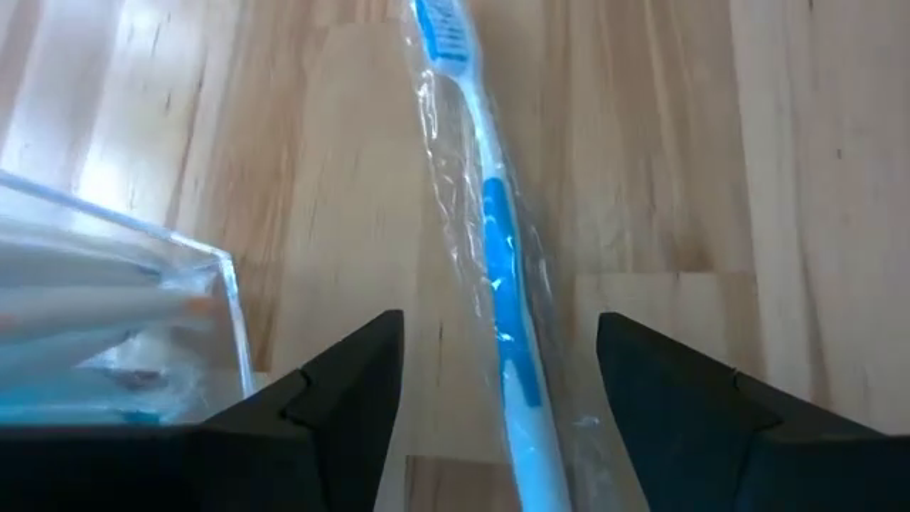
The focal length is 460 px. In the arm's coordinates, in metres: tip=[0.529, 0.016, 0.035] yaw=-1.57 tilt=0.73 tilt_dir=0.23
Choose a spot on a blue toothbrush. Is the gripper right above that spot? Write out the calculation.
Blue toothbrush: pixel (457, 68)
Spot straight below the gripper: (500, 340)
Error right in the image ≈ -0.009 m
Error up in the image ≈ 0.072 m
Image right, in the arm's axes = (cos(yaw), sin(yaw)) = (cos(-1.57), sin(-1.57)) = (0.001, -1.000)
Image up, in the arm's axes = (-sin(yaw), cos(yaw)) = (1.000, 0.001)
Move = error right × image right + error up × image up = -0.009 × (0.001, -1.000) + 0.072 × (1.000, 0.001) = (0.072, 0.009) m
Goal = tip + move = (0.529, 0.016) + (0.072, 0.009) = (0.601, 0.025) m
Distance to move = √(0.072² + 0.009²) = 0.073 m
Lined up (within 0.02 m)? 0.073 ≥ 0.02, so no
